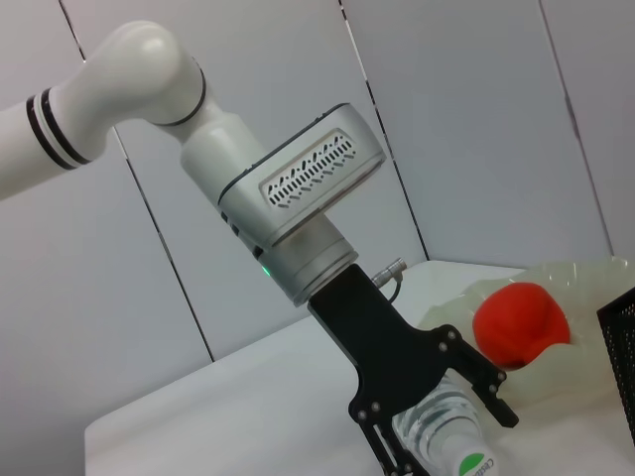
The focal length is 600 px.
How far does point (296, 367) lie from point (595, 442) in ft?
1.323

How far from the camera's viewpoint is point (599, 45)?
568 millimetres

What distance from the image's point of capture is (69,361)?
82.1cm

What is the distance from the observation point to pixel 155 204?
85.0 cm

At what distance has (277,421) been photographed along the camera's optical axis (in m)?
0.619

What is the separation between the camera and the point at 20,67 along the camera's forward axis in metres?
0.777

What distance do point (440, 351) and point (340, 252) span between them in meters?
0.090

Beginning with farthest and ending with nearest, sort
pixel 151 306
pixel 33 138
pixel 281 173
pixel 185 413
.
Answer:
pixel 151 306, pixel 185 413, pixel 33 138, pixel 281 173

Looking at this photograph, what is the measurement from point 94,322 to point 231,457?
13.79 inches

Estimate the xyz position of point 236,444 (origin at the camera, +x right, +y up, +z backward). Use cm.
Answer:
(-8.8, -20.6, -60.4)

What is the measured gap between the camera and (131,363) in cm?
85.1

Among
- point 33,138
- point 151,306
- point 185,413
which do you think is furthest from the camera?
point 151,306

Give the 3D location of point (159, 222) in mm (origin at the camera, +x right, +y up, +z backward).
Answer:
(-234, 23, -854)

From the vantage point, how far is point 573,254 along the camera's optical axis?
714 mm

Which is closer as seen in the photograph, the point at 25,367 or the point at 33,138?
the point at 33,138

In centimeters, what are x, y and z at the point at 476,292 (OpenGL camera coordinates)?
(15.9, -5.5, -63.0)

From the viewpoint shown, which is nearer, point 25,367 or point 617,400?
point 617,400

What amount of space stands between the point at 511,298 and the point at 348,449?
19.7 cm

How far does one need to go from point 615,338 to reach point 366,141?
0.604 ft

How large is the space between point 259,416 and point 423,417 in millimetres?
269

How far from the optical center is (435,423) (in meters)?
0.419

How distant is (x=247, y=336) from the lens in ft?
2.991

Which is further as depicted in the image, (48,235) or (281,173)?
(48,235)
